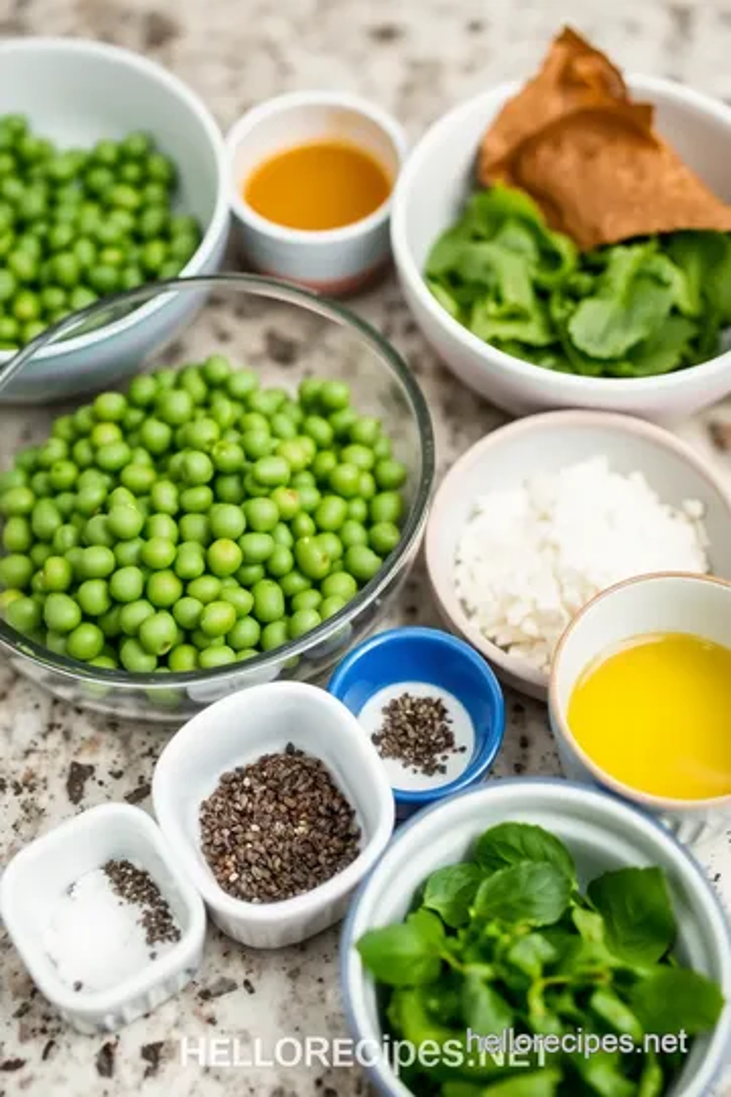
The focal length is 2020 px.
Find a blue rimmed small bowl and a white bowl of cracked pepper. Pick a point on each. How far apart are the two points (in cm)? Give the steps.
Blue rimmed small bowl: at (439, 675), depth ≈ 56.1 cm
White bowl of cracked pepper: at (275, 811), depth ≈ 53.4 cm
Offset across the image ≈ 5.6 cm
Depth offset = 56.1 - 53.4 = 2.7 cm
Straight-line distance = √(offset across the image² + depth offset²) = √(5.6² + 2.7²) = 6.2 cm
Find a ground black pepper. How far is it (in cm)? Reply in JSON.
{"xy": [277, 827], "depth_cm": 53.0}
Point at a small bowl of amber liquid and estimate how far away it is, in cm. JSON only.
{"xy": [315, 189], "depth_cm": 64.3}
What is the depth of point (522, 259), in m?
0.602
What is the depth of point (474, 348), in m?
0.576
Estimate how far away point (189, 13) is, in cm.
70.7
